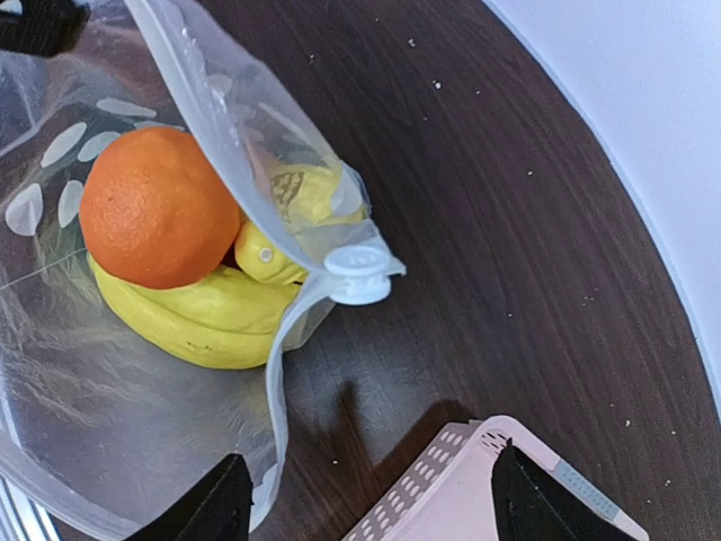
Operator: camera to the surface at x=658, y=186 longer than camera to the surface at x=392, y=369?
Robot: yes
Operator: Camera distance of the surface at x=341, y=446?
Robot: 27.0 cm
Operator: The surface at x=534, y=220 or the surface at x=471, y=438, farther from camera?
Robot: the surface at x=534, y=220
